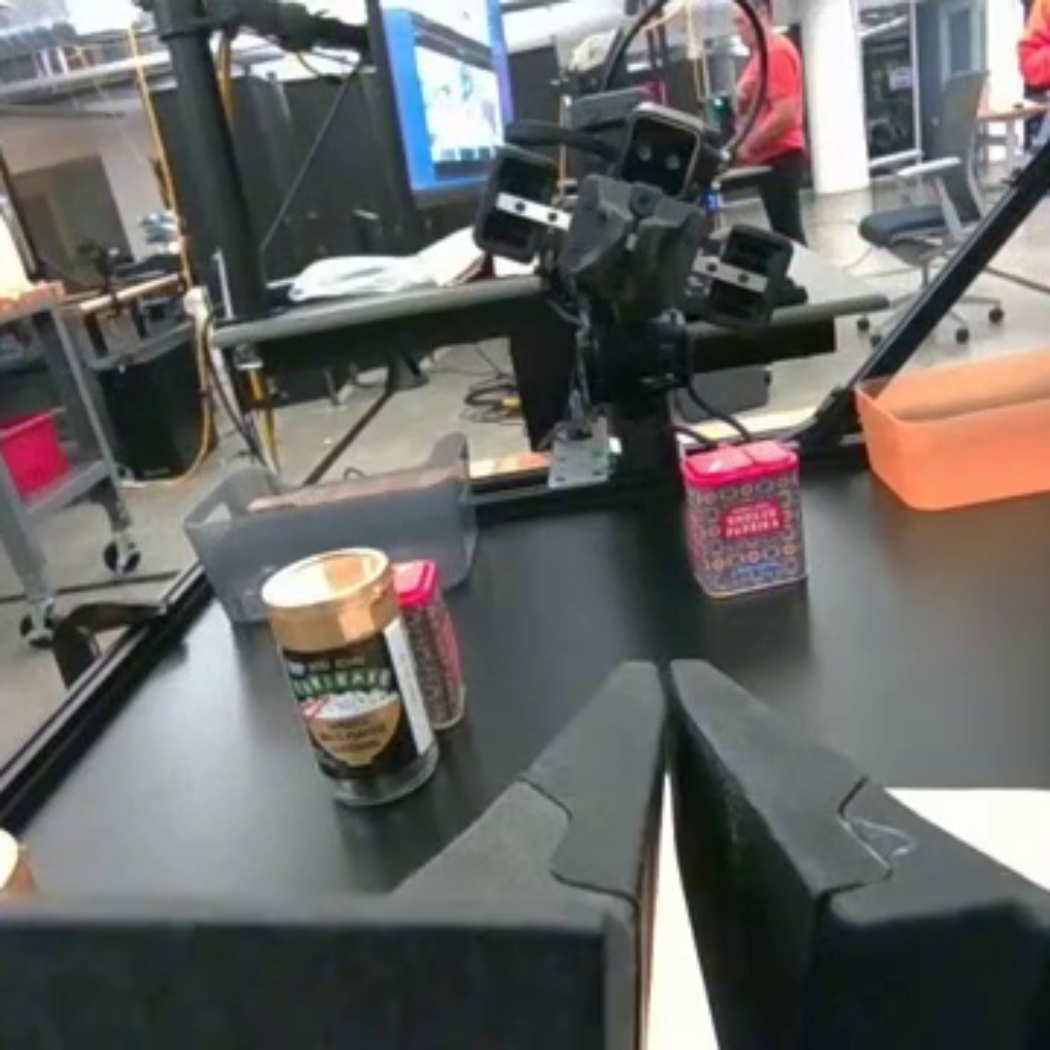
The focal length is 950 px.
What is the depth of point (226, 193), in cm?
111.3
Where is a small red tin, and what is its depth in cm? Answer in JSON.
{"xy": [739, 479], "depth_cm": 56.3}
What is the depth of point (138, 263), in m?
4.597
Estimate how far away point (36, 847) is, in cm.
47.2
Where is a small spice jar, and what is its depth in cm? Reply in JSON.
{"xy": [331, 602], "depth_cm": 41.4}
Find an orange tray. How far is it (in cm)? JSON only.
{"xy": [1019, 424], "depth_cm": 62.9}
